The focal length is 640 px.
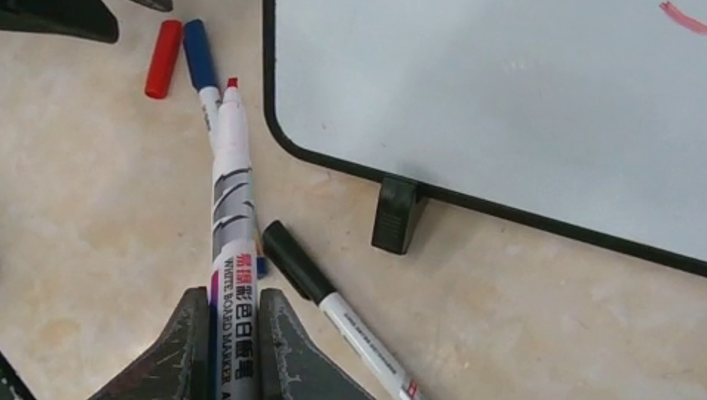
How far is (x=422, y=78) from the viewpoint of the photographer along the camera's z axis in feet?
0.772

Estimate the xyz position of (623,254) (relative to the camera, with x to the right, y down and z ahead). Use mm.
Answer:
(99, 21, 254)

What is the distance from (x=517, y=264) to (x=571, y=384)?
0.048 meters

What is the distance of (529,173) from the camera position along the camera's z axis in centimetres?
23.6

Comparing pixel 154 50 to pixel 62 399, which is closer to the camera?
pixel 62 399

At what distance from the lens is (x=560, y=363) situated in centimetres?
24.7

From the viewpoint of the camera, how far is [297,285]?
274 millimetres

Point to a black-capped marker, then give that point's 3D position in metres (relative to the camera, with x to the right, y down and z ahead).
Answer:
[341,322], at (-0.005, 0.049, 0.259)

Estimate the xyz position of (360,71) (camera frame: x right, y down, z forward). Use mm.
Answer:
(2, -48, 244)

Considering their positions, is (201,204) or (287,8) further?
(201,204)

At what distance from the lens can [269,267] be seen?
11.16 inches

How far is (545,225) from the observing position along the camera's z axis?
243mm

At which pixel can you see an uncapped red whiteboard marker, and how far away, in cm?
[232,197], 14.5 cm

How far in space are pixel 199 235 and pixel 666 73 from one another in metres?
0.196

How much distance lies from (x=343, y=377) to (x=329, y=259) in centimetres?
18.6

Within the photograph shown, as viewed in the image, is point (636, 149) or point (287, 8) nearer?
point (636, 149)

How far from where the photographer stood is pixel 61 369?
29.2 cm

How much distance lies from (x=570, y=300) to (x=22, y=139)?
0.958ft

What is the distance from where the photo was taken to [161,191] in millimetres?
309
